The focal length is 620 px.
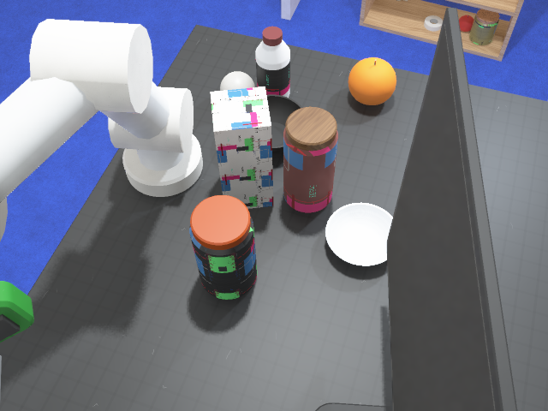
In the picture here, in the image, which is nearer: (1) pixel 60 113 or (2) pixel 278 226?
(1) pixel 60 113

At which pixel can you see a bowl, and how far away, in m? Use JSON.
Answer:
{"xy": [360, 234], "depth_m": 0.876}

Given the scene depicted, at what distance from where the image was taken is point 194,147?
0.931 metres

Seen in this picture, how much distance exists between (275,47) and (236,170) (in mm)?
230

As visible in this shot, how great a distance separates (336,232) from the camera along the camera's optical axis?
34.31 inches

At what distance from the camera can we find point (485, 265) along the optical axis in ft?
1.130

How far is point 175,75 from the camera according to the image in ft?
3.503

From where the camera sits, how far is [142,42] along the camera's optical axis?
633 millimetres

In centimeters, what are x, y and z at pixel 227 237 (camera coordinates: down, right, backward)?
(3.7, -5.3, -71.6)

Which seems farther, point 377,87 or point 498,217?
point 377,87

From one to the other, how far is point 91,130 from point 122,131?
1.459m

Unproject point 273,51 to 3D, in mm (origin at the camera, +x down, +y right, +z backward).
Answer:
(-233, -1, -948)

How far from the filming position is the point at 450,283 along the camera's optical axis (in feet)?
1.352

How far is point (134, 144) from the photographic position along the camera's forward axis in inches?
33.29

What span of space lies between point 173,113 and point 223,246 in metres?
0.211

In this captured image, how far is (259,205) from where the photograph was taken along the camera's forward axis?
904mm

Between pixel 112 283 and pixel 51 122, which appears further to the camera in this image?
pixel 112 283

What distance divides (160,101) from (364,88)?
34.9cm
